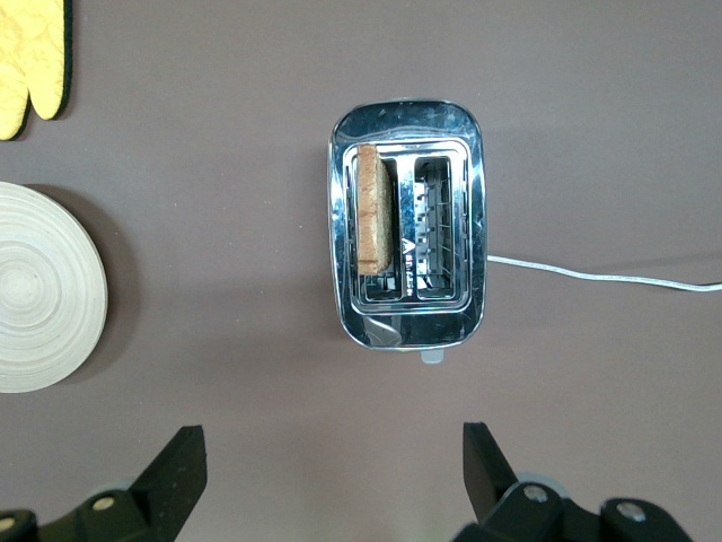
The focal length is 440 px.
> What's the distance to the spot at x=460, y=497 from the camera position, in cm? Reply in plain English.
It's about 66.1 cm away.
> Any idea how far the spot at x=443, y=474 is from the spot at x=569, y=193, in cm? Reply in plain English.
I'd say 44.7 cm.
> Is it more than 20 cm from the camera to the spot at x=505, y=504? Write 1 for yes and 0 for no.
0
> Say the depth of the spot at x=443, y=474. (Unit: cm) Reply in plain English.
65.7 cm, roughly.
